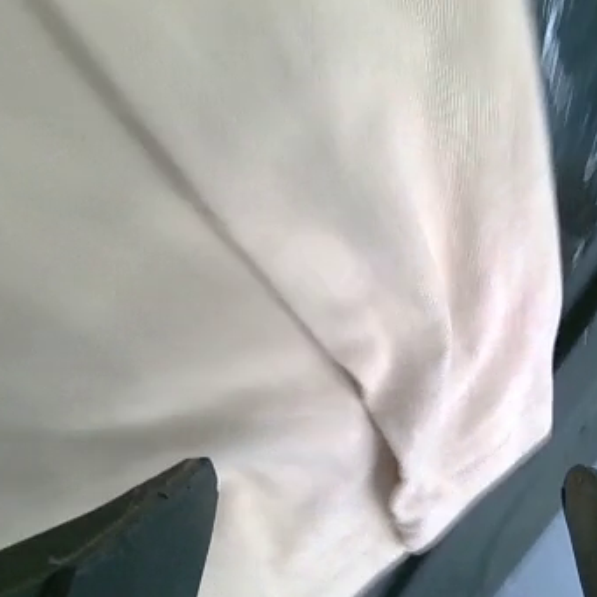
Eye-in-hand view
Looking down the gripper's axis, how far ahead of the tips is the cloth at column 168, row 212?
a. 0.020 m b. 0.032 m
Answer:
b
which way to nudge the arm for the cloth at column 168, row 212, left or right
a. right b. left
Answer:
b
